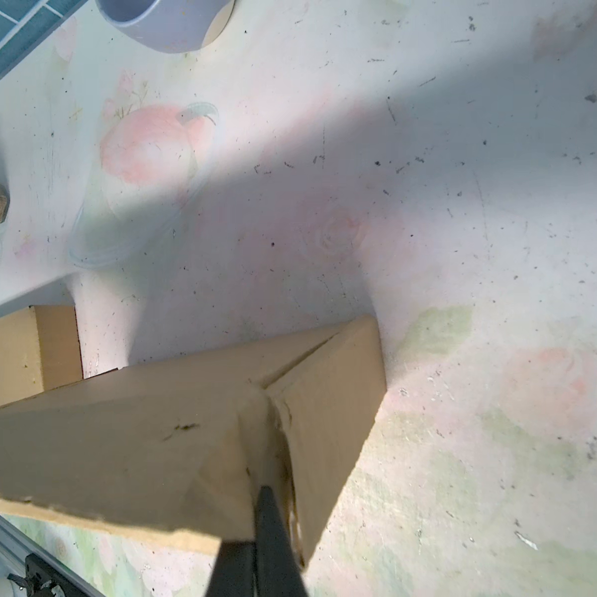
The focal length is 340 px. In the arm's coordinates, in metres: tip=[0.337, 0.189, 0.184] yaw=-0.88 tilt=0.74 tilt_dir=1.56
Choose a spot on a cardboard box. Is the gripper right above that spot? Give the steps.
Cardboard box: pixel (254, 424)
Where the gripper would land: (374, 397)
Offset right in the picture ≈ 0.001 m
Offset up in the picture ≈ 0.021 m, ignoring height (the point only appears below the landing spot because of the viewpoint)
Picture right, in the arm's axes = (cos(yaw), sin(yaw)) = (cos(-0.88), sin(-0.88)) = (0.637, -0.771)
Picture up, in the arm's axes = (-sin(yaw), cos(yaw)) = (0.771, 0.637)
Move = offset right * picture right + offset up * picture up = 0.001 * (0.637, -0.771) + 0.021 * (0.771, 0.637) = (0.017, 0.013) m
New position = tip + move = (0.337, 0.189) + (0.017, 0.013) = (0.354, 0.202) m
Distance to move = sqrt(0.017^2 + 0.013^2) = 0.021 m
Lined up (within 0.02 m)? 0.021 >= 0.02, so no
